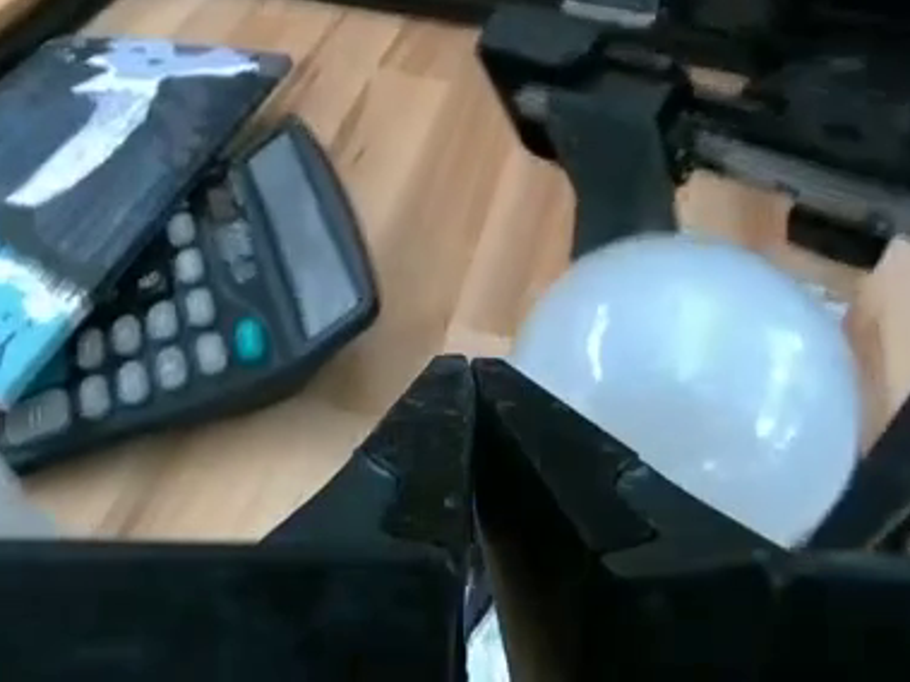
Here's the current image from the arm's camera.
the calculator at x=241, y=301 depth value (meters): 0.279
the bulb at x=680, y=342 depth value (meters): 0.121
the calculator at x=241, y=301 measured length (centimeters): 13.7
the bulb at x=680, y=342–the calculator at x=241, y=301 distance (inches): 7.3
